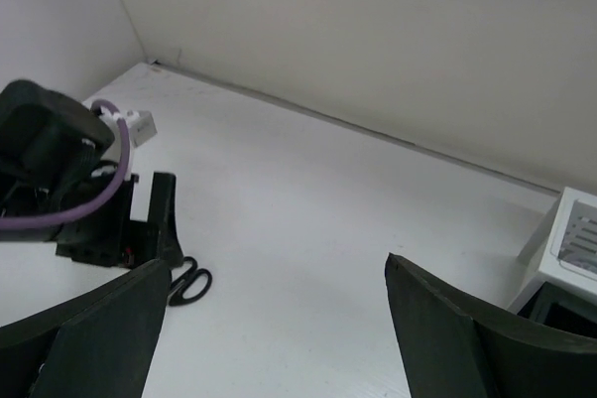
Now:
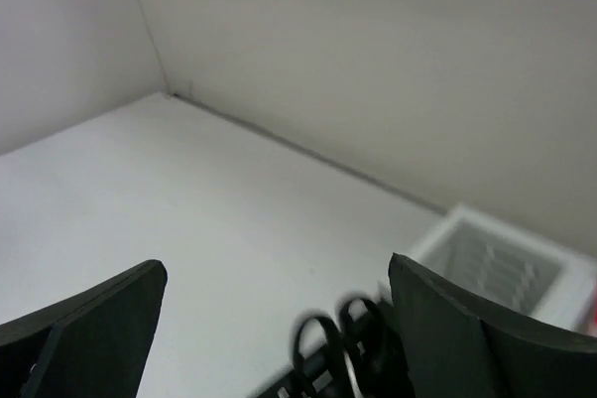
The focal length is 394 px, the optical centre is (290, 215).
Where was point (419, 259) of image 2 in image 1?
[562, 244]
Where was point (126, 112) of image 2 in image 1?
[115, 92]
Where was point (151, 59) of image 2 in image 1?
[122, 24]
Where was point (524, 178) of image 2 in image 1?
[572, 139]
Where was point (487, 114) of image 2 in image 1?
[546, 87]
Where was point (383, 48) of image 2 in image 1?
[442, 24]
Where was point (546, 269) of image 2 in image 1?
out of view
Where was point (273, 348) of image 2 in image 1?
hidden
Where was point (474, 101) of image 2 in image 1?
[535, 76]
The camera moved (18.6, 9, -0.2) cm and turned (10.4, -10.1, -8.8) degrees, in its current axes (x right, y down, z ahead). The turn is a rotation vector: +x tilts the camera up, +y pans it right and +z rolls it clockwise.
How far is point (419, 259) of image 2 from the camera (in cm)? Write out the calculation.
In image 1: (562, 244)
Lens distortion: small
With the camera's turn undone = (562, 244) rotated by (-10.4, 10.1, 8.8) degrees = (680, 385)
Parallax in x = 680 - 419 = 261 px
Pixels from centre = 680 - 290 = 390 px
Depth = (focal length * move right - pixels from centre * move ahead) / parallax = (394 * 18.6 - 390 * (-0.2)) / 261 = (7328.4 - (-78)) / 261 = 7406.4 / 261 = 28.4 cm
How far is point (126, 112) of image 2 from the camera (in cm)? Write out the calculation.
In image 1: (115, 92)
Lens distortion: small
With the camera's turn undone = (115, 92) rotated by (-10.4, 10.1, 8.8) degrees = (211, 154)
Parallax in x = 211 - 126 = 85 px
Pixels from centre = 211 - 290 = -79 px
Depth = (focal length * move right - pixels from centre * move ahead) / parallax = (394 * 18.6 - (-79) * (-0.2)) / 85 = (7328.4 - 15.8) / 85 = 7312.6 / 85 = 86.0 cm
